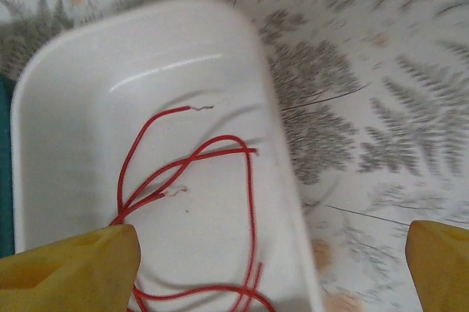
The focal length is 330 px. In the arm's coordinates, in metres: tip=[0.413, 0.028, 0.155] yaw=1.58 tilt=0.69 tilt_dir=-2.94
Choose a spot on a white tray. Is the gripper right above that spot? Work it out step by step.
White tray: at (89, 89)
Where the gripper would land: (302, 212)
Error right in the image ≈ -0.158 m
Error up in the image ≈ 0.094 m
Image right, in the arm's axes = (cos(yaw), sin(yaw)) = (cos(1.58), sin(1.58)) = (-0.009, 1.000)
Image up, in the arm's axes = (-sin(yaw), cos(yaw)) = (-1.000, -0.009)
Move = error right × image right + error up × image up = -0.158 × (-0.009, 1.000) + 0.094 × (-1.000, -0.009) = (-0.093, -0.159) m
New position = tip + move = (0.413, 0.028) + (-0.093, -0.159) = (0.320, -0.131) m
Distance to move = √((-0.093)² + (-0.159)²) = 0.184 m
Lined up (within 0.02 m)? 0.184 ≥ 0.02, so no
